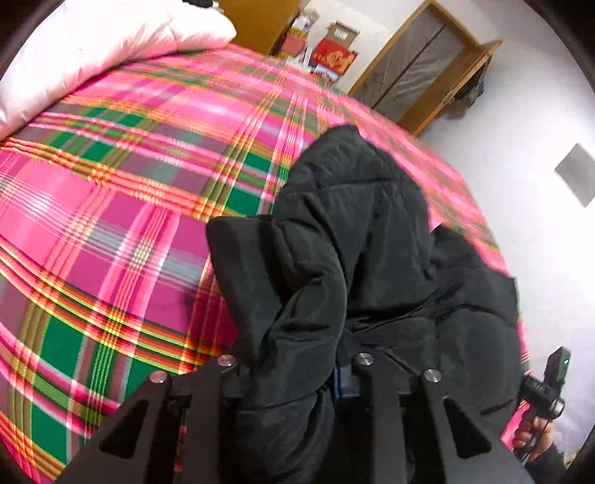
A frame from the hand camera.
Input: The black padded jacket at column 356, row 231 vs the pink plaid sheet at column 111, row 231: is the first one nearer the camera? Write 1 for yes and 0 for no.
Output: 1
